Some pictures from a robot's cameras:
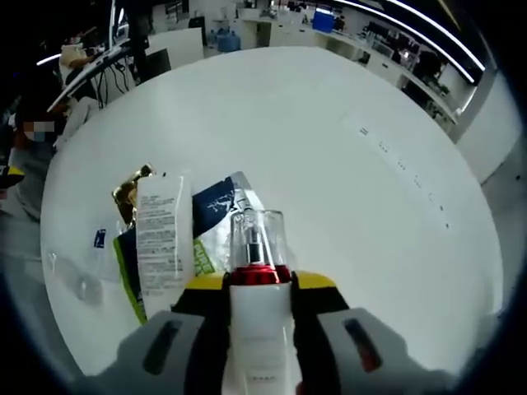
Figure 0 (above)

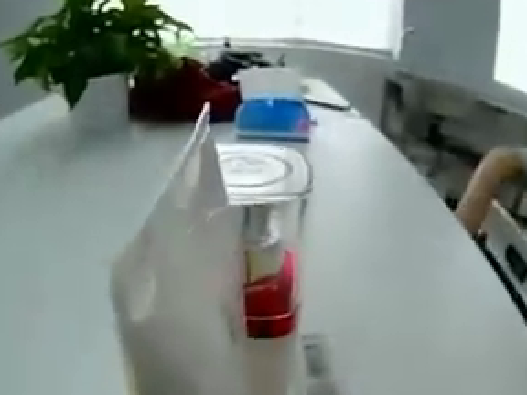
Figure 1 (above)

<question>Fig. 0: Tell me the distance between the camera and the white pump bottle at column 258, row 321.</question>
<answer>73 millimetres</answer>
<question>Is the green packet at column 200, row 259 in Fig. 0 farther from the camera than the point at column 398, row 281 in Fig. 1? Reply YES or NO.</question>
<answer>NO</answer>
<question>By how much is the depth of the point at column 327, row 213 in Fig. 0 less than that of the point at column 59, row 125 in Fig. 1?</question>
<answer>736 millimetres</answer>
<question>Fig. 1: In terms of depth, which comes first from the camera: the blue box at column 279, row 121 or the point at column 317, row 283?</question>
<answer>the point at column 317, row 283</answer>
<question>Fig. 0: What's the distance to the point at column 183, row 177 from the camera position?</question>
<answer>140 millimetres</answer>
